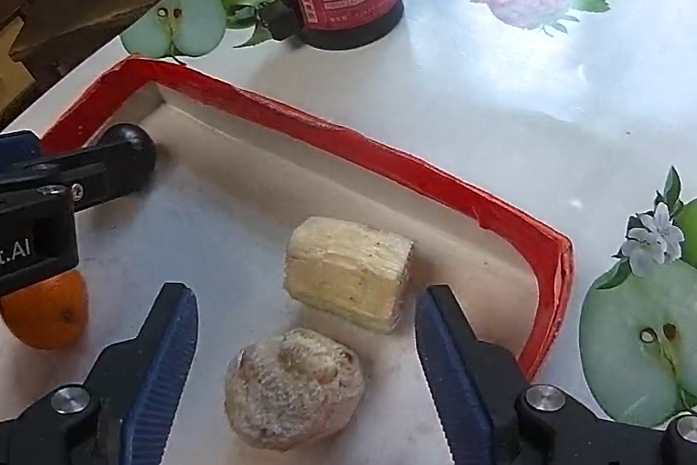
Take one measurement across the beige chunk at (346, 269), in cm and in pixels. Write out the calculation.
True span ≈ 2.7 cm
Edges: (334, 313), (360, 224)
Apparent span = √((360 − 334)² + (313 − 224)²) = 93 px
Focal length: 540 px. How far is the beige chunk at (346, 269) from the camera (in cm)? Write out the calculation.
Distance from the camera = focal length × true span / apparent span = 540 × 2.7 / 93 = 15.7 cm
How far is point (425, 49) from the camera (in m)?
0.23
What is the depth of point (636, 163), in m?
0.17
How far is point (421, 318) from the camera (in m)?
0.11
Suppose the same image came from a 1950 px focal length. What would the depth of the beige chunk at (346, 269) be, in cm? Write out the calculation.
Distance from the camera = focal length × true span / apparent span = 1950 × 2.7 / 93 = 56.6 cm
